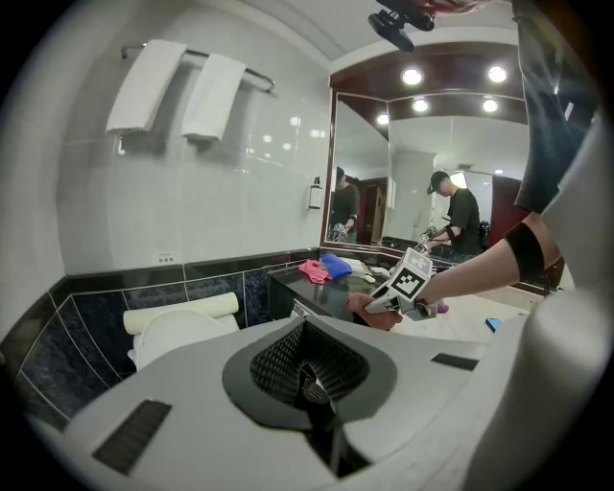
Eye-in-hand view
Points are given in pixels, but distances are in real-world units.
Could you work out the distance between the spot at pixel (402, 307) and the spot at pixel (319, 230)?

About 0.640 m.

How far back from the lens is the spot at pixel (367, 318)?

Roughly 0.349 m.

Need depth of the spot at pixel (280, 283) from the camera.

It's 0.602 m away.

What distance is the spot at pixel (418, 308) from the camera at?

Around 0.265 m.

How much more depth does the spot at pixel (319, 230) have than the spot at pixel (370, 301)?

0.505 m more distance.

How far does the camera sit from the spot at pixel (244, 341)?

Roughly 0.071 m from the viewpoint.

